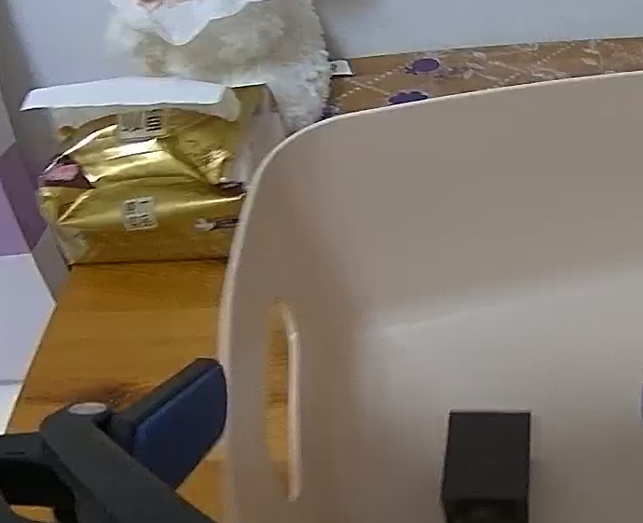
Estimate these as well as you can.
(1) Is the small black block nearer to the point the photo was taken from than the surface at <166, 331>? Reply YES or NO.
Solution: YES
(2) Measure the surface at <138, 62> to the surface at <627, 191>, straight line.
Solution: 31.3 cm
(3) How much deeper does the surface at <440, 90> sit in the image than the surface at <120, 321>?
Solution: 11.4 cm
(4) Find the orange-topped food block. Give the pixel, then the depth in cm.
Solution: not found
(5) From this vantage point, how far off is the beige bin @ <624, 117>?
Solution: 27.0 cm
